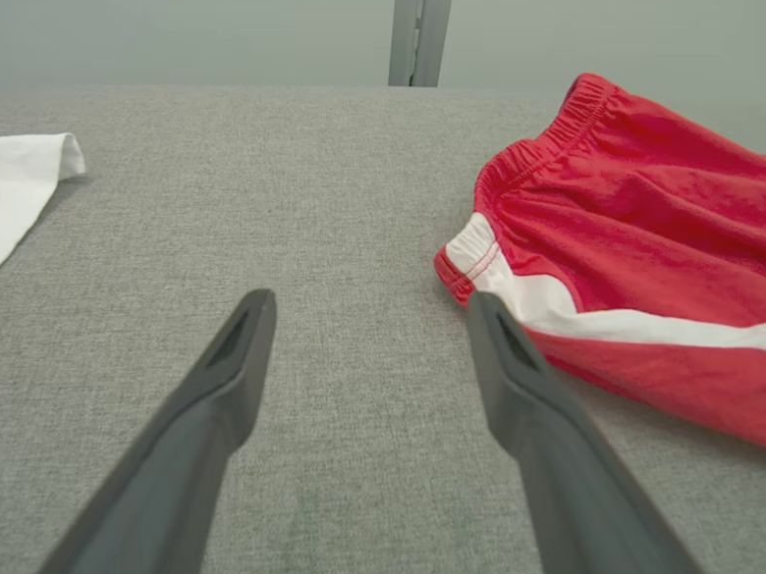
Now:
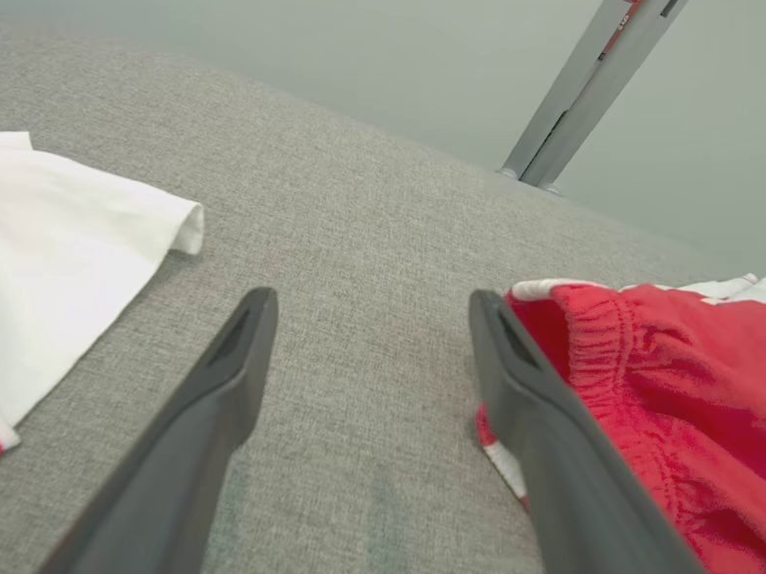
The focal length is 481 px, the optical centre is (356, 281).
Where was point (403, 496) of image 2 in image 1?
[255, 253]
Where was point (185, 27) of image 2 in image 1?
[71, 82]
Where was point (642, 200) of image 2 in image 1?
[510, 83]
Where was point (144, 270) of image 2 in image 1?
[47, 189]
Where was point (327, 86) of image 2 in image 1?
[207, 87]
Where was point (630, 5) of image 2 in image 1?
out of view
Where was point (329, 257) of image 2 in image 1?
[188, 155]
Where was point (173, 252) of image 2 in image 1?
[67, 178]
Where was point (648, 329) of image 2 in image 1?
moved
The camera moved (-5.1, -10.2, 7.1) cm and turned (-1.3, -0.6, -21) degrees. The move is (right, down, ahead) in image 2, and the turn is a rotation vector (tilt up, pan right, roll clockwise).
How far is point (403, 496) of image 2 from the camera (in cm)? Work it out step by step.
Same point in image 1: (255, 253)
Lens distortion: small
With the camera's turn undone = (255, 253) rotated by (1.3, 0.6, 21) degrees = (279, 209)
Parallax in y = 209 - 496 = -287 px
Pixels from centre = 209 - 281 = -72 px
Depth = (focal length · move down - pixels from centre · move ahead) / parallax = (481 · (-10.2) - (-72) · 7.1) / (-287) = (-4906.2 - (-511.2)) / (-287) = -4395 / (-287) = 15.3 cm
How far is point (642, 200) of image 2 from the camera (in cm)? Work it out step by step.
Same point in image 1: (510, 83)
Lens distortion: small
With the camera's turn undone = (510, 83) rotated by (1.3, 0.6, 21) degrees = (580, 140)
Parallax in x = 580 - 642 = -62 px
Pixels from centre = 580 - 356 = 224 px
Depth = (focal length · move right - pixels from centre · move ahead) / parallax = (481 · (-5.1) - 224 · 7.1) / (-62) = (-2453.1 - 1590.4) / (-62) = -4043.5 / (-62) = 65.2 cm
